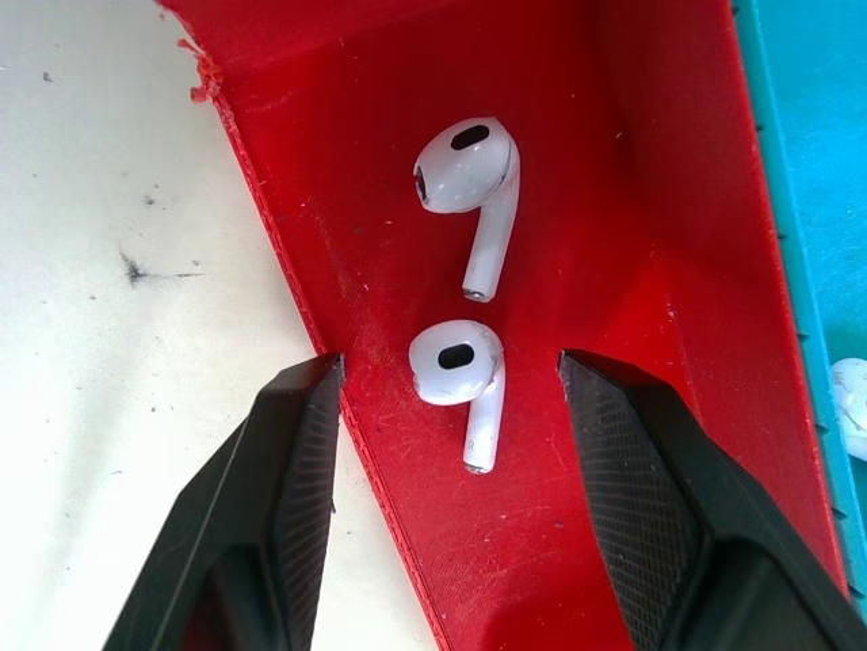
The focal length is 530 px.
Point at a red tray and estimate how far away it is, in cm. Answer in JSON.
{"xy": [642, 261], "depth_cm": 11.9}
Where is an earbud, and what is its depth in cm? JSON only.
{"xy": [455, 358], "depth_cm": 10.8}
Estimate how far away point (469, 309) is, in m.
0.116
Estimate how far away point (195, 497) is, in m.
0.067
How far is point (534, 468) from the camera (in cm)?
12.7
